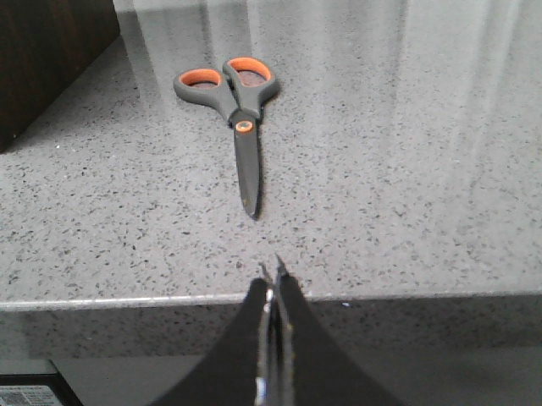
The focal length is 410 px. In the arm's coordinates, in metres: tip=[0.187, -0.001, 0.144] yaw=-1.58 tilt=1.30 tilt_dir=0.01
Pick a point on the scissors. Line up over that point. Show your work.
Scissors: pixel (241, 111)
Going straight down, the gripper lands at: (286, 378)
Error right in the image ≈ -0.022 m
Error up in the image ≈ 0.187 m
Image right, in the arm's axes = (cos(yaw), sin(yaw)) = (cos(-1.58), sin(-1.58)) = (-0.009, -1.000)
Image up, in the arm's axes = (-sin(yaw), cos(yaw)) = (1.000, -0.009)
Move = error right * image right + error up * image up = -0.022 * (-0.009, -1.000) + 0.187 * (1.000, -0.009) = (0.187, 0.020) m
Target = tip + move = (0.187, -0.001) + (0.187, 0.020) = (0.374, 0.019) m
Length of the move = sqrt(0.187^2 + 0.020^2) = 0.188 m
Lined up before the move (within 0.02 m)? 0.188 >= 0.02, so no
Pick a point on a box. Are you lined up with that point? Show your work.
Box: pixel (42, 51)
Going straight down, the gripper lands at: (286, 378)
Error right in the image ≈ -0.171 m
Error up in the image ≈ 0.246 m
Image right, in the arm's axes = (cos(yaw), sin(yaw)) = (cos(-1.58), sin(-1.58)) = (-0.009, -1.000)
Image up, in the arm's axes = (-sin(yaw), cos(yaw)) = (1.000, -0.009)
Move = error right * image right + error up * image up = -0.171 * (-0.009, -1.000) + 0.246 * (1.000, -0.009) = (0.248, 0.169) m
Target = tip + move = (0.187, -0.001) + (0.248, 0.169) = (0.435, 0.168) m
Length of the move = sqrt(0.248^2 + 0.169^2) = 0.300 m
Lined up (within 0.02 m)? 0.300 >= 0.02, so no
